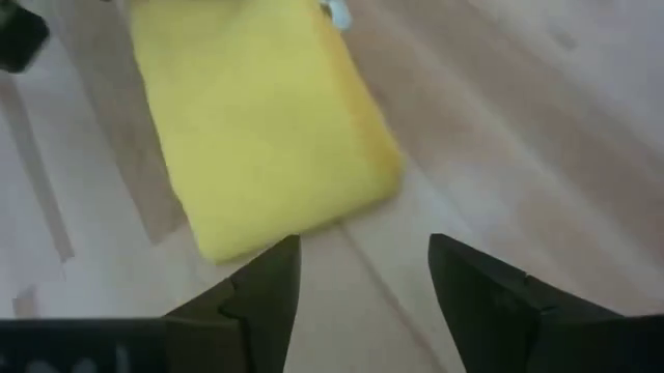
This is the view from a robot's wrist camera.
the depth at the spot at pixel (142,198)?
That's 18.8 cm.
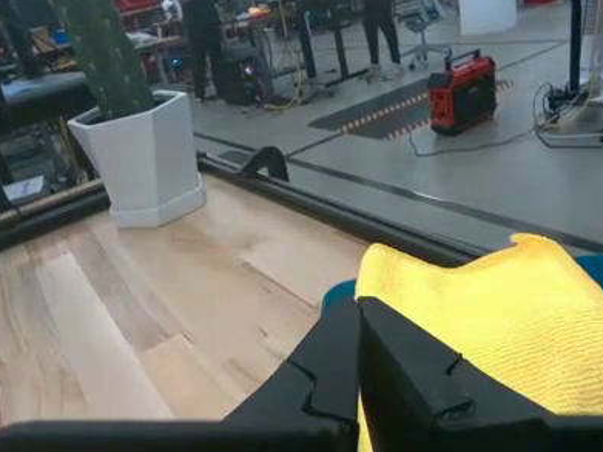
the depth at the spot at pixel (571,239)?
That's 189.2 cm.
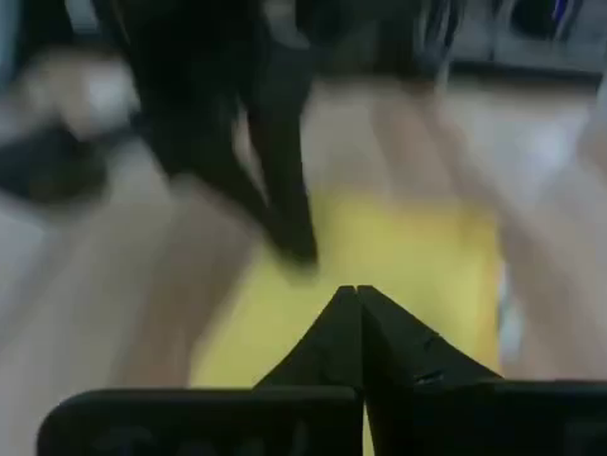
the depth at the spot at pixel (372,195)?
That's 25.6 cm.
